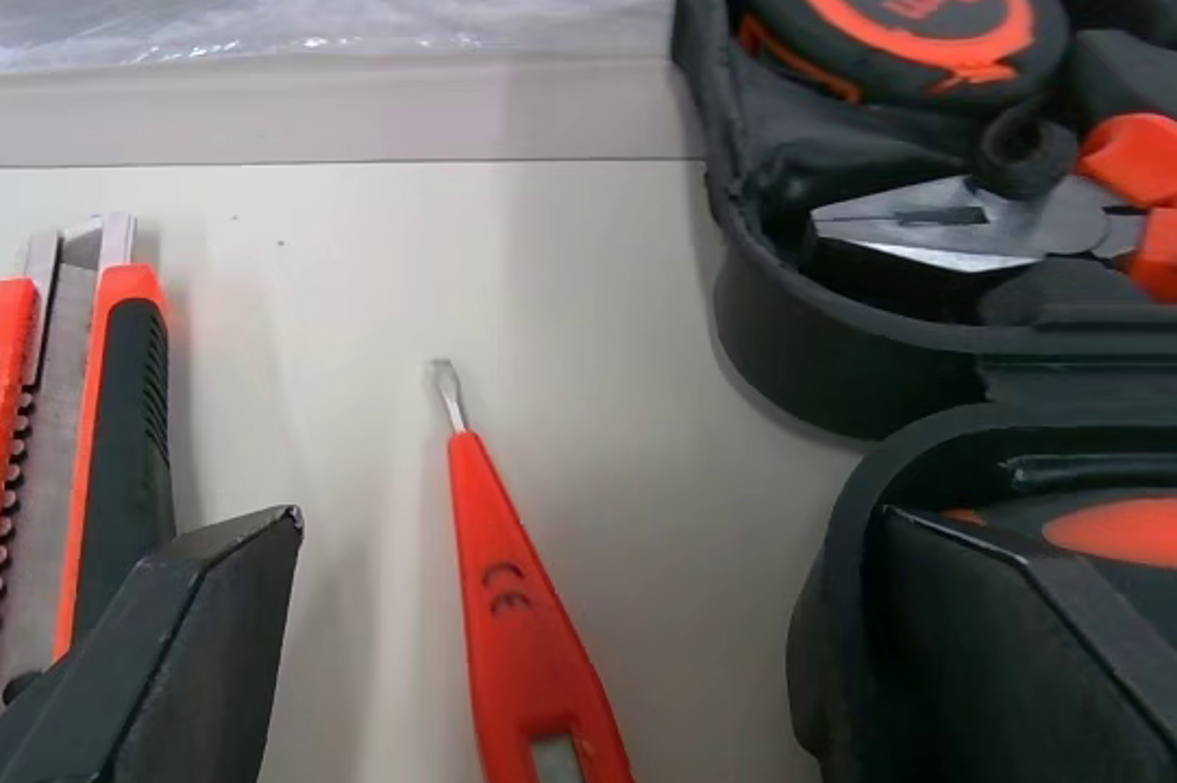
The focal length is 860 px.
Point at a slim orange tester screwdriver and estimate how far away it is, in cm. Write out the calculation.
Pixel: (534, 718)
Edge pixels: (470, 705), (592, 665)
Apparent size = sqrt((592 - 470)^2 + (705 - 665)^2) = 128 px
Physical size ≈ 1.6 cm
Depth = focal length * physical size / apparent size = 860 * 1.6 / 128 = 10.8 cm
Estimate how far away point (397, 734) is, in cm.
11.6
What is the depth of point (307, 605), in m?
0.127
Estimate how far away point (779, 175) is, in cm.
14.5
